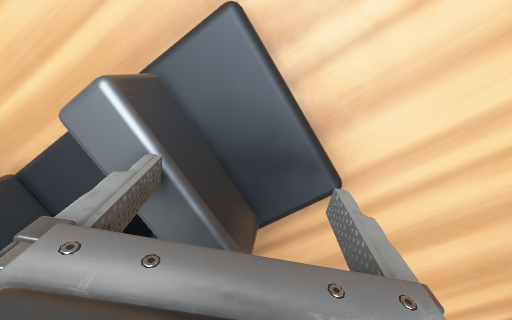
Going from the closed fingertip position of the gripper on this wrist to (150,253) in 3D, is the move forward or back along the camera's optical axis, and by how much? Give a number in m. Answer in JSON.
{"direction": "back", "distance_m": 0.095}

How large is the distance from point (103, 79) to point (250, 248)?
0.499 feet

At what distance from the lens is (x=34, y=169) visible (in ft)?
0.85

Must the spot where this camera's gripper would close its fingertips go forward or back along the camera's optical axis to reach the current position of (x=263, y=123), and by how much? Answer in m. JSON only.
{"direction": "forward", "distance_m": 0.047}

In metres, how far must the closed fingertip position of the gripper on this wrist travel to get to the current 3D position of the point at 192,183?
0.04

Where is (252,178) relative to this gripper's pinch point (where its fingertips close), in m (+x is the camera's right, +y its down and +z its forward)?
(0.002, 0.000, 0.065)

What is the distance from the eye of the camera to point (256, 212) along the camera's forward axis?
0.24m

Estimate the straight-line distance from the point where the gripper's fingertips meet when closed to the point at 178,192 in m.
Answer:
0.05

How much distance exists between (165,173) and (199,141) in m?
0.05

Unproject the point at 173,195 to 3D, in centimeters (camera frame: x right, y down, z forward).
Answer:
(-5.5, 2.3, 16.5)

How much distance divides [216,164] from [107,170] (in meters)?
0.08

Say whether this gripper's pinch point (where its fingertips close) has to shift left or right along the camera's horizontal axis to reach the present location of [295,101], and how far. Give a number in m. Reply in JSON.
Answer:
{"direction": "right", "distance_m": 0.038}

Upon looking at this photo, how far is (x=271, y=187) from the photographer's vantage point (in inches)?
9.01

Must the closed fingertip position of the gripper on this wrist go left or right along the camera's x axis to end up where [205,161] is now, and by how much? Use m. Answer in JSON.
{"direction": "left", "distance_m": 0.035}

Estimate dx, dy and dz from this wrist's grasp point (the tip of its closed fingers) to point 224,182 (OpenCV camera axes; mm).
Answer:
(-21, 2, 48)

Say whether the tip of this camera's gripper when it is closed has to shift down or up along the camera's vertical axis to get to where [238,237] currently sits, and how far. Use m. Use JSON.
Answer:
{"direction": "down", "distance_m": 0.041}

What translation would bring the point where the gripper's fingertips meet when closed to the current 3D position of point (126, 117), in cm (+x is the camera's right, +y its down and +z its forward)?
(-7.3, -4.2, -1.1)

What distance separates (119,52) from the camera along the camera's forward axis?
8.96 inches

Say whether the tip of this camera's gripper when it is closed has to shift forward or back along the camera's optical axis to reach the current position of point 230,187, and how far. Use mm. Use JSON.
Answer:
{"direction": "forward", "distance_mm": 53}

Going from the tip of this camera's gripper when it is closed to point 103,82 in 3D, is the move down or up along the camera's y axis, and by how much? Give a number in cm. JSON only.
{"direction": "up", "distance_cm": 6.2}
